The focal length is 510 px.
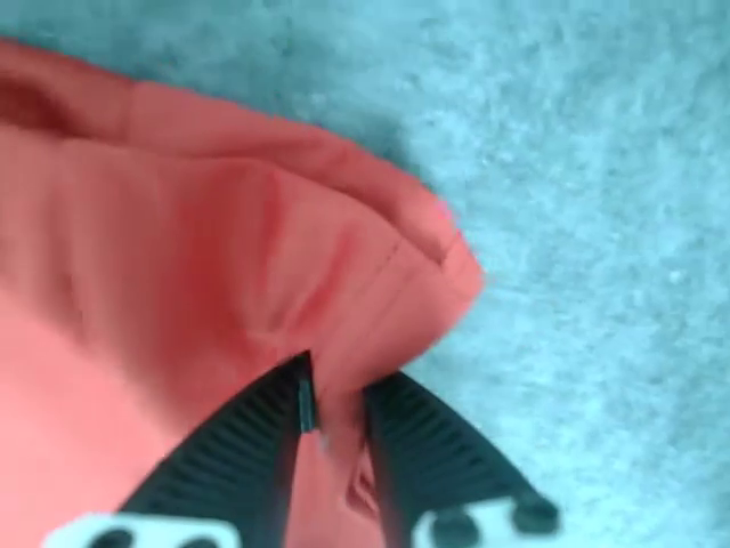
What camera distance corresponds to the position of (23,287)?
12.5cm

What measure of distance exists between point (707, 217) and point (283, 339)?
0.11 meters

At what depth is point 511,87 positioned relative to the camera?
0.383ft

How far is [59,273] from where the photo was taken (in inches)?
4.90

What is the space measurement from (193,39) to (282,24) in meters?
0.02

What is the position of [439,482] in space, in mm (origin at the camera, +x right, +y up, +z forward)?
(13, -35, 87)

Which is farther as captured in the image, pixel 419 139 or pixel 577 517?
pixel 577 517

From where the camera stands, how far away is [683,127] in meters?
0.12

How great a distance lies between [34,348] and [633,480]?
184mm

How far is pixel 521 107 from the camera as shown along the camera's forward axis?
0.389 feet

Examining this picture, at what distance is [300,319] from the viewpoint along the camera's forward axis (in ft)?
0.43

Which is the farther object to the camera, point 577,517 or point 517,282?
point 577,517

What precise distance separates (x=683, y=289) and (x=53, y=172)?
0.16 metres

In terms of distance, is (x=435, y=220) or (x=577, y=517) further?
(x=577, y=517)

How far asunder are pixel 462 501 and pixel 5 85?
122 millimetres

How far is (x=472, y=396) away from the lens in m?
0.15

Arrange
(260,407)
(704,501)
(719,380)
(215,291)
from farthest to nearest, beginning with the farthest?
(704,501)
(719,380)
(215,291)
(260,407)

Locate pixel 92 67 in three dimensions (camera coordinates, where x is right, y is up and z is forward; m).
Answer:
(-0.058, 0.044, 0.111)

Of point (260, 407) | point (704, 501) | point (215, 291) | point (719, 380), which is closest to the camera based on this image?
point (260, 407)

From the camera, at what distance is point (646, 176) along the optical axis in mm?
126

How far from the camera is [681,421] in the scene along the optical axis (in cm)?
15.9

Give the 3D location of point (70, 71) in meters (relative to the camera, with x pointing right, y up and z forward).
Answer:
(-0.062, 0.043, 0.109)

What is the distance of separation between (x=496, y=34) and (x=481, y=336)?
77 mm
